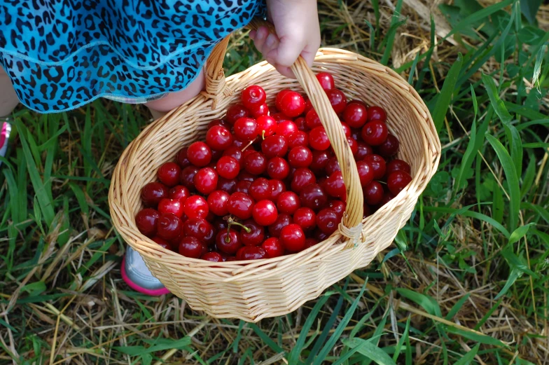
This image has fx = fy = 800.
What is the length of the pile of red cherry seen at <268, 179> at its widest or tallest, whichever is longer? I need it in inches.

9.7

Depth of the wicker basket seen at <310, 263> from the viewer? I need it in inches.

24.7

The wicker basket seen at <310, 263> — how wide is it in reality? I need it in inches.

10.6

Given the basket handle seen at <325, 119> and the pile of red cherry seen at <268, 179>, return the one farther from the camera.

pile of red cherry

